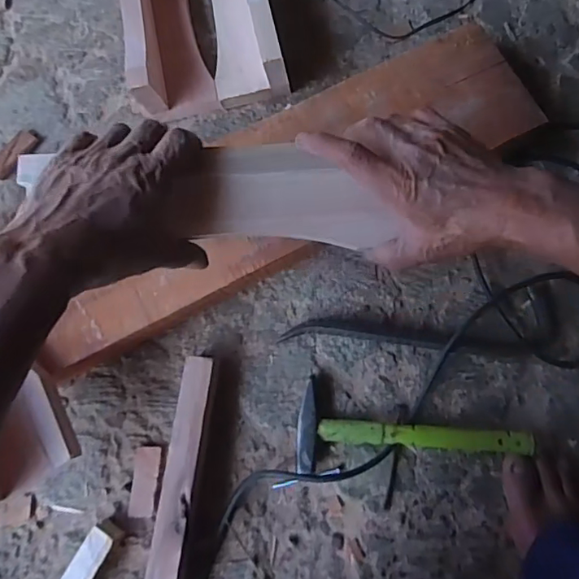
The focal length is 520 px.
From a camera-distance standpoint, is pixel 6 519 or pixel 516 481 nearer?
pixel 516 481

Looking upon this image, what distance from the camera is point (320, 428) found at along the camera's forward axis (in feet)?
1.82

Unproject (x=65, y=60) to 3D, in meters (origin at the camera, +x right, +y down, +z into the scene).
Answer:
(-0.288, -0.301, 0.669)

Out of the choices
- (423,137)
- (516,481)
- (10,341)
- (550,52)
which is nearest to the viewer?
(10,341)

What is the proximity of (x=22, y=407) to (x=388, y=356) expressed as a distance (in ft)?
1.12

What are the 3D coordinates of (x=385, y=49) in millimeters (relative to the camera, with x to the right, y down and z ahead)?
(125, -315, 621)

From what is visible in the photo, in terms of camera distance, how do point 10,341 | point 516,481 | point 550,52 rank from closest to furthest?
point 10,341 < point 516,481 < point 550,52

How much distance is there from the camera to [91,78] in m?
0.66

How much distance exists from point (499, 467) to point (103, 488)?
1.328 feet

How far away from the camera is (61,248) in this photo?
0.33m

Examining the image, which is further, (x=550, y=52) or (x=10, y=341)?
(x=550, y=52)

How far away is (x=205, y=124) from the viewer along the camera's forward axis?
2.075ft

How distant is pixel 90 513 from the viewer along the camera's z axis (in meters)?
0.60

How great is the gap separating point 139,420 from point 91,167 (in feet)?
1.06

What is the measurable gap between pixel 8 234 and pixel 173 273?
22.1 cm

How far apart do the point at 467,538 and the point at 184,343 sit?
0.35m

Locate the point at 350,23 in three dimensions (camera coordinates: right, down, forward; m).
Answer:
(0.080, -0.354, 0.628)

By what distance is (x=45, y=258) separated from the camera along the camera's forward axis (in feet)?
1.08

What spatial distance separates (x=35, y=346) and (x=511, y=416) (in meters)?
0.45

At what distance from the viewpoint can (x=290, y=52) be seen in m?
0.62

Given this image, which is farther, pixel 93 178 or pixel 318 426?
pixel 318 426

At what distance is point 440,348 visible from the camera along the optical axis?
0.55 meters

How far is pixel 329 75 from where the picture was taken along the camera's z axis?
2.043ft
